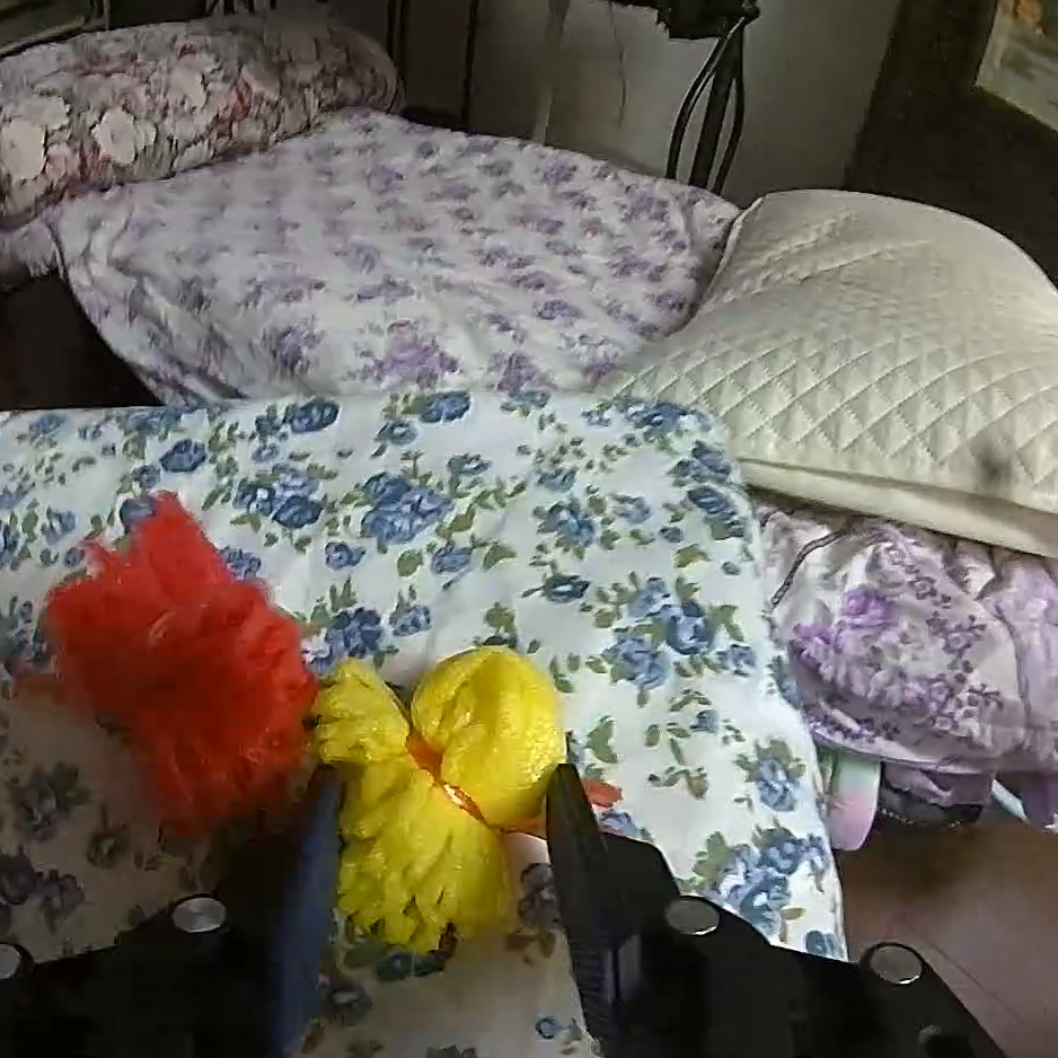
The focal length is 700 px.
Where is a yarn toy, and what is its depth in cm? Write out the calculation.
Pixel: (446, 803)
Endpoints: (429, 670), (465, 940)
Span in the image = sqrt((465 - 429)**2 + (940 - 670)**2) = 272 px
Real span ~ 4.7 cm
Depth = focal length * real span / span in the image = 700 * 4.7 / 272 = 12.1 cm
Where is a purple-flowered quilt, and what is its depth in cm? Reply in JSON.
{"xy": [390, 272], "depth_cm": 57.0}
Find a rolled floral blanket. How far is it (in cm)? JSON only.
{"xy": [152, 113], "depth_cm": 80.1}
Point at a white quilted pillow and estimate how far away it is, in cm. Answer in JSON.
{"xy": [918, 385], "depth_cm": 30.2}
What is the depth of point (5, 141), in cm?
67.5
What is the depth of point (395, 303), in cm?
52.0
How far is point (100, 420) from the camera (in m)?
0.206
